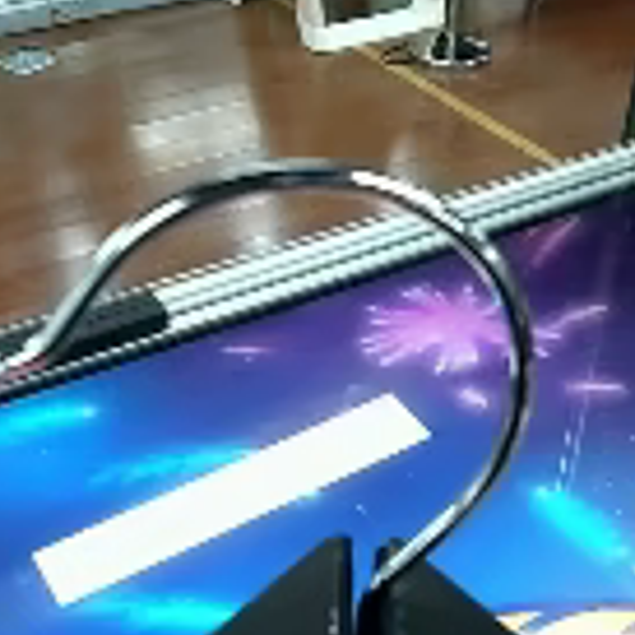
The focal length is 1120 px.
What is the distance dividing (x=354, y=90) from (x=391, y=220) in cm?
196.8

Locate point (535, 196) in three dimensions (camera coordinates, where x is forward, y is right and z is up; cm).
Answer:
(105.6, 20.5, 11.3)

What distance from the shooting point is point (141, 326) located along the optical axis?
87.8 centimetres

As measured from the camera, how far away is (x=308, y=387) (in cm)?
81.9

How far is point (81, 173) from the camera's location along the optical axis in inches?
99.11

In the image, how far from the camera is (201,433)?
30.51 inches

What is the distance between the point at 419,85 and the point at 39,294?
1.27 meters

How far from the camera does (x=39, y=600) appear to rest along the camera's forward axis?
649 millimetres

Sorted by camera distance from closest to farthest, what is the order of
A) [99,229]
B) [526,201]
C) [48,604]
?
[48,604]
[526,201]
[99,229]

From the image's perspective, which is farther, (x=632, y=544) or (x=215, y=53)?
(x=215, y=53)

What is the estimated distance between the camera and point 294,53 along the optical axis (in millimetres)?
3117

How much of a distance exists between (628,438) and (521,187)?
367 millimetres

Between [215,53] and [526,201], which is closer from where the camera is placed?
[526,201]

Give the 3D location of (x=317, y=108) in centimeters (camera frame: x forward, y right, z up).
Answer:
(281.9, 0.0, 52.0)

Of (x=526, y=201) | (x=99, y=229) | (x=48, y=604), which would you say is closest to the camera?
(x=48, y=604)

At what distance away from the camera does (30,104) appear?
111.15 inches

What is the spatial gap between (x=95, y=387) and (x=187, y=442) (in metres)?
0.10

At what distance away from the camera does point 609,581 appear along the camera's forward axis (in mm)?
659

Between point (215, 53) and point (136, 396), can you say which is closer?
point (136, 396)

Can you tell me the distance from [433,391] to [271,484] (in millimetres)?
152

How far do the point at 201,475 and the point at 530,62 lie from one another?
2558 mm

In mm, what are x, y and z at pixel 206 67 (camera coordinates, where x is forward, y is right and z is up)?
(3027, -297, 668)

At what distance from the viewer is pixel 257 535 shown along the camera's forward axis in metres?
0.69
